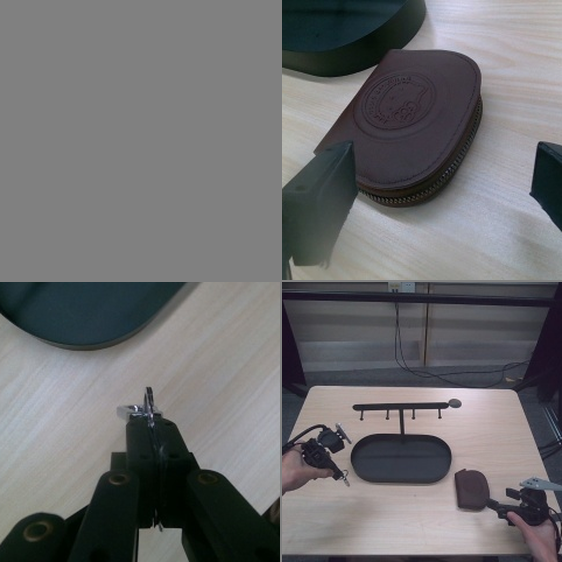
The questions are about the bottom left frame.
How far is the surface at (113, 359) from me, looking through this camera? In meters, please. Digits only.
0.204
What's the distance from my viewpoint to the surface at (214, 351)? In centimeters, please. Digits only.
21.3
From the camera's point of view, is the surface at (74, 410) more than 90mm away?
Yes
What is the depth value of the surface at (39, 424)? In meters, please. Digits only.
0.203
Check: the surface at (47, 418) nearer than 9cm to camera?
No
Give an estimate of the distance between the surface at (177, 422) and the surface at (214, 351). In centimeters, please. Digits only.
6.6
